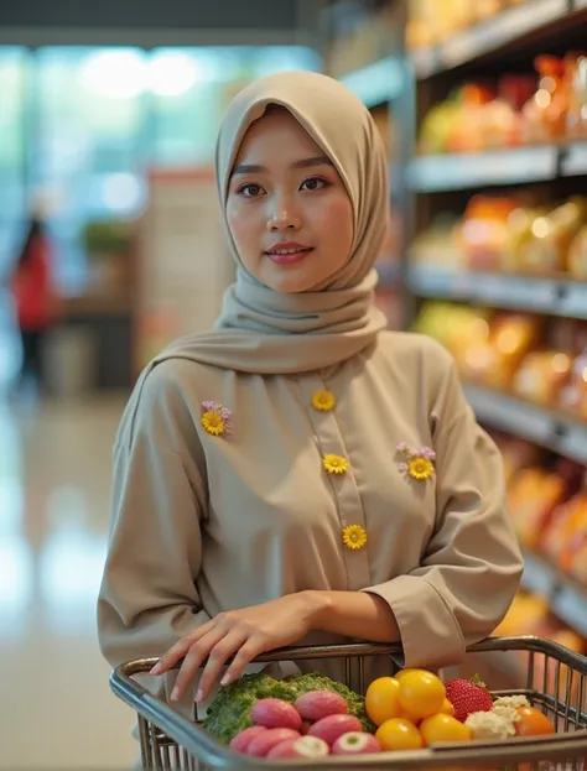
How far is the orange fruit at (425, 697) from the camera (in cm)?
165.0
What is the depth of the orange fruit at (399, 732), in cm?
159.5
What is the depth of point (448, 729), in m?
1.592
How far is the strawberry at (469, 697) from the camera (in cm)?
171.9
